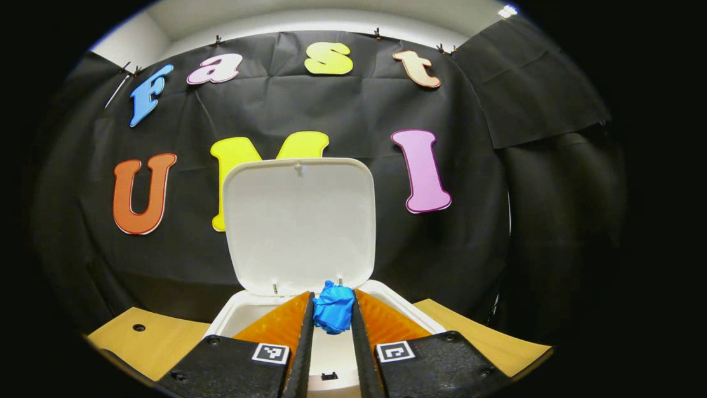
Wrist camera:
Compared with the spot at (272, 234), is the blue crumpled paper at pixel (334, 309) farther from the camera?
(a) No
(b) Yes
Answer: a
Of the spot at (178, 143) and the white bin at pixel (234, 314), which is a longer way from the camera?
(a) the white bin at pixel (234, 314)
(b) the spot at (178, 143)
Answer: b
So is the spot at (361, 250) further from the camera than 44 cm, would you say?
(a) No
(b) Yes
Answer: a
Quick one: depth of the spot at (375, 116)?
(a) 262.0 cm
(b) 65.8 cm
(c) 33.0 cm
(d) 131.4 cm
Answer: b
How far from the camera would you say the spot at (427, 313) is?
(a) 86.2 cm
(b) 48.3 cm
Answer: b
